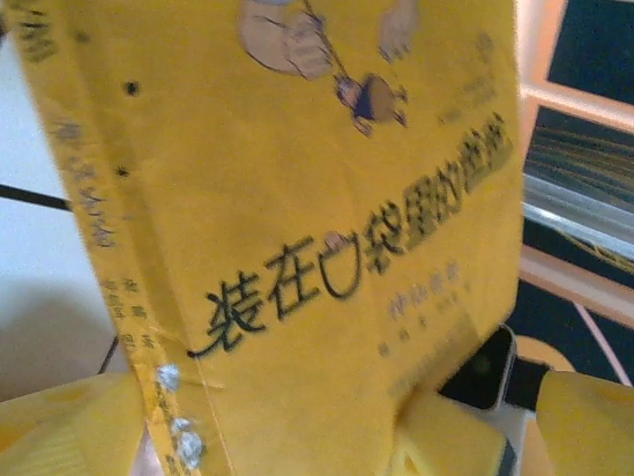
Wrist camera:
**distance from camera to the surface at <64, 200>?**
16.3 centimetres from the camera.

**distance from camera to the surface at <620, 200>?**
49.7 centimetres from the camera.

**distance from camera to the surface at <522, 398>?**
21.0 centimetres from the camera.

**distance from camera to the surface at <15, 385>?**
18.1 centimetres from the camera.

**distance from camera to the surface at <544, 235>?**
58.1 centimetres from the camera.

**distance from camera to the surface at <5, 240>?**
15.1 centimetres from the camera.

